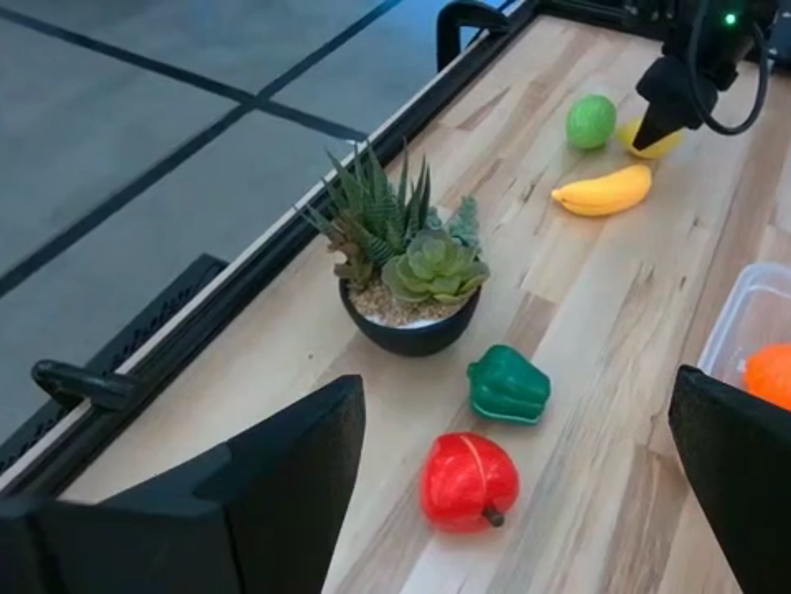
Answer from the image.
### If we cropped this photo down to only its left half, would the orange fruit at (786, 378) still be in it?
no

### If the photo is revealed on screen with a downward wipe, which of the red fruit at (468, 484) or the orange fruit at (786, 378) shows up first?
the orange fruit

### Sorting the red fruit at (468, 484) and the orange fruit at (786, 378) by pixel row counted from the top, largest first, which ends up first in the list: the orange fruit at (786, 378) or the red fruit at (468, 484)?
the red fruit

### If a push sent the orange fruit at (786, 378) sliding away from the red fruit at (468, 484), which direction would it head from the camera's viewpoint, right or left?
right

